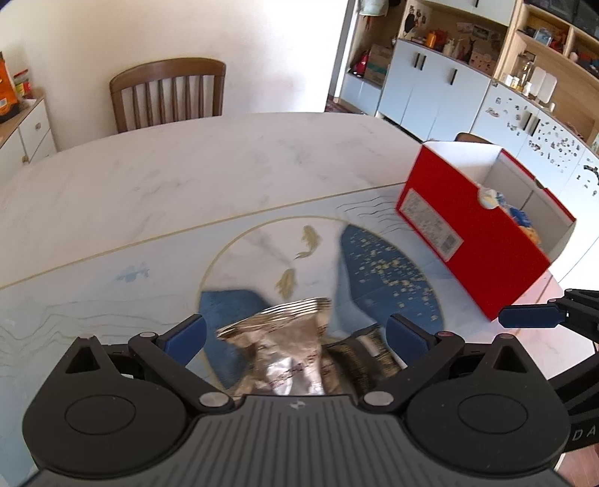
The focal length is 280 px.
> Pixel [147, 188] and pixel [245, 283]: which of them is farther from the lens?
It's pixel [147, 188].
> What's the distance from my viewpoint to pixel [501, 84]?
50.7in, roughly.
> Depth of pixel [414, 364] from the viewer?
2.9in, roughly.
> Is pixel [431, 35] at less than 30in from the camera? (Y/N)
N
